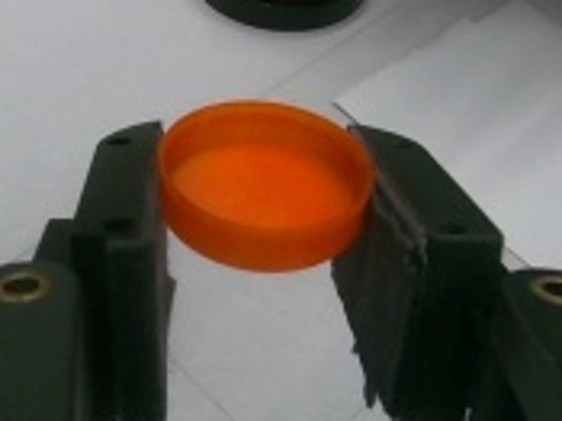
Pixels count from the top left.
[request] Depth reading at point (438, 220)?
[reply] 9.1 cm
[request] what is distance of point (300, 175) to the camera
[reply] 11.4 cm
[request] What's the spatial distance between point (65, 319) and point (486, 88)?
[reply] 21.3 cm
